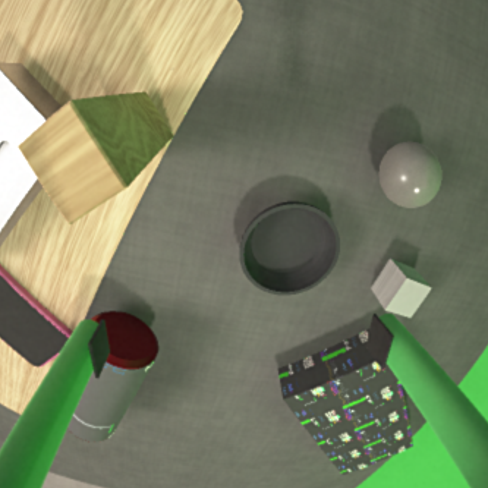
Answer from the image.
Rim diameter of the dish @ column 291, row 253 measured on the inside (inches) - 2.3 inches
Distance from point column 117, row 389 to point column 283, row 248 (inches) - 5.9 inches
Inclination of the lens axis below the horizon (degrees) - 63 deg
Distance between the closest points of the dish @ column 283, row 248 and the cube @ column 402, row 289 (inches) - 2.0 inches
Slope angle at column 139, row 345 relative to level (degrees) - 90 deg
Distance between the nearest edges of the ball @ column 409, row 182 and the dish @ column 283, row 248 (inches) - 1.4 inches
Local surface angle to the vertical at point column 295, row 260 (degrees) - 90 deg
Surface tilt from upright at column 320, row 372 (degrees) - 0 deg
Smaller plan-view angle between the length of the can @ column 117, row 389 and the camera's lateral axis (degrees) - 63 deg
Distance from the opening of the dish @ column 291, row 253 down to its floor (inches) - 0.6 inches
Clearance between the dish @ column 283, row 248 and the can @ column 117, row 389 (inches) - 3.2 inches
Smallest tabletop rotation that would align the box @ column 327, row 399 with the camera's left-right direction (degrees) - 63 deg
